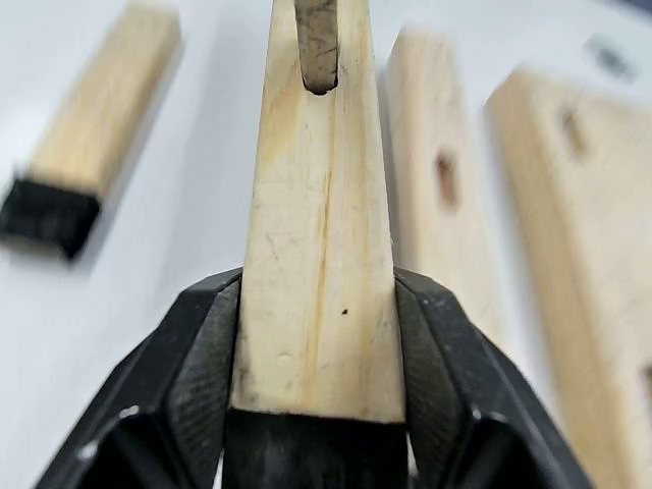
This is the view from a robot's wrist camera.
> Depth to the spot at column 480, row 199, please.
About 14.5 centimeters.
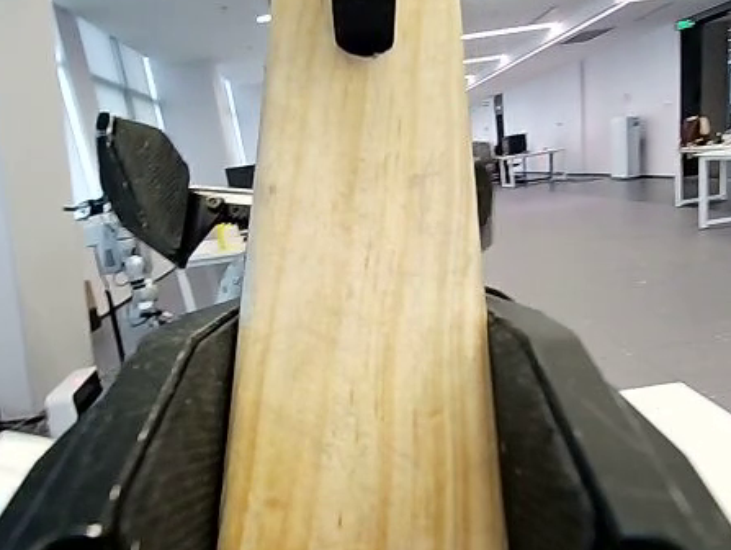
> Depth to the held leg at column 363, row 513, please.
About 7.1 centimeters.
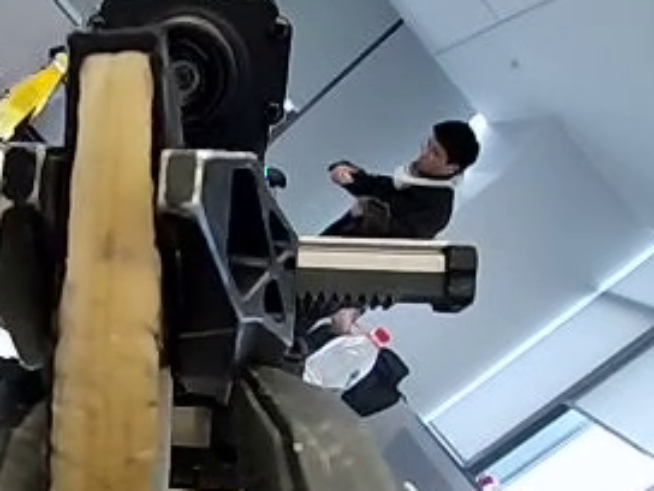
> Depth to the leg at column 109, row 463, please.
About 7.6 centimeters.
